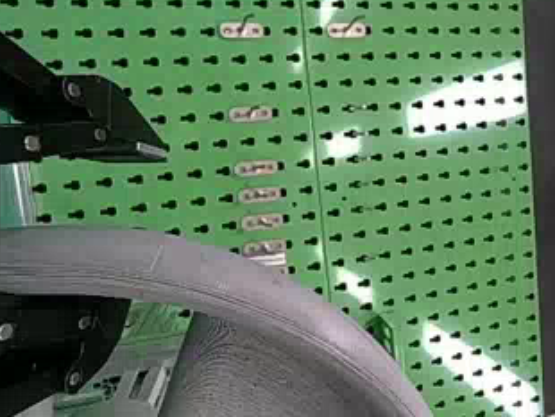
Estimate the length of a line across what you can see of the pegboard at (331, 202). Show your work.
Actual size ≈ 97.4 cm
Endpoints: (36, 202), (530, 202)
Apparent size = 530 − 36 = 494 px
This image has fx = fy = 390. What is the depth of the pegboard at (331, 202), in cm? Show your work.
Depth = focal length × actual size ÷ apparent size = 390 × 97.4 ÷ 494 = 76.9 cm
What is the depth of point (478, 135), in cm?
83.1
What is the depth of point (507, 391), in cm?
88.6
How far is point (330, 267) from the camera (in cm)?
76.3
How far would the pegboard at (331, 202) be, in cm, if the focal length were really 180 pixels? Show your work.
Depth = focal length × actual size ÷ apparent size = 180 × 97.4 ÷ 494 = 35.5 cm
